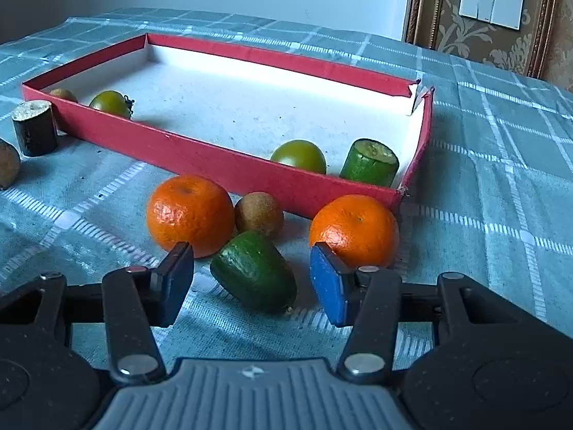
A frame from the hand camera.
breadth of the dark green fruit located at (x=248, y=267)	1.1 inches
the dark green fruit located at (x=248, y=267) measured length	1.5 inches
